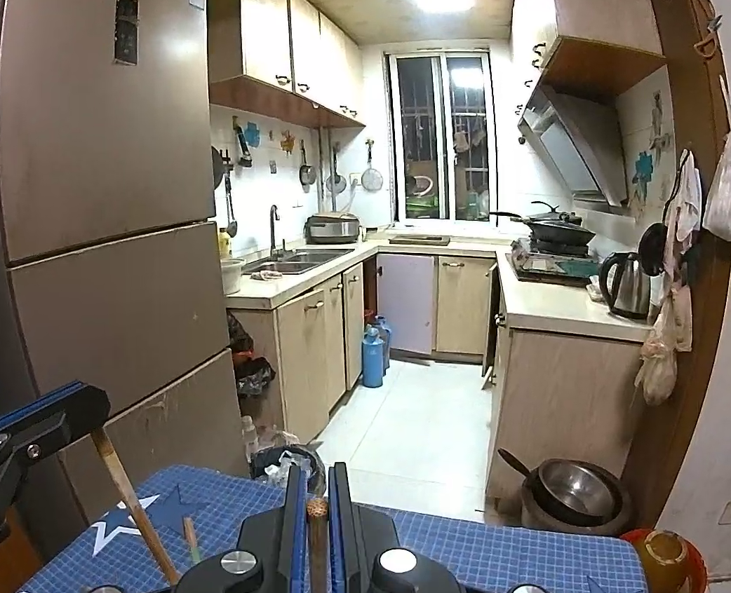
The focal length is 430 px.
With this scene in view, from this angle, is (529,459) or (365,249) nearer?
(529,459)

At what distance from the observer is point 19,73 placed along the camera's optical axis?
0.486 m

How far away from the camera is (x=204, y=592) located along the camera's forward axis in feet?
0.193

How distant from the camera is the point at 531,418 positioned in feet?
4.362

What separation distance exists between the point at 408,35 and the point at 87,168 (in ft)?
9.140

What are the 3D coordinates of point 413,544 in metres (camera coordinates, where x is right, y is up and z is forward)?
(0.070, -0.315, 0.489)

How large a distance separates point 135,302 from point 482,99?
294.9 centimetres

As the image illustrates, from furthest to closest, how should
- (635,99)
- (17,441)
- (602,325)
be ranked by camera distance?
(635,99) > (602,325) > (17,441)

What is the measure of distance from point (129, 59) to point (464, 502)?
1786 mm

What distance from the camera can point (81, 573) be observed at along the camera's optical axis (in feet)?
1.271

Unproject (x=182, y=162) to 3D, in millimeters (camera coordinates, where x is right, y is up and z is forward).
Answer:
(-409, 322, 907)

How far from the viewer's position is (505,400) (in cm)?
134.1

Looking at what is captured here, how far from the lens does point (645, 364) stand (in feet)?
3.438

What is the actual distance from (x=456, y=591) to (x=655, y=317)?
1.513 meters

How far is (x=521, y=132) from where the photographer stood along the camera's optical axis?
279.3 centimetres

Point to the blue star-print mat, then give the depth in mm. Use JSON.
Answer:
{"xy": [492, 559], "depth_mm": 454}

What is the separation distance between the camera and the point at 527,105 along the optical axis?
6.751 ft

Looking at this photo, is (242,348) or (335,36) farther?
(335,36)
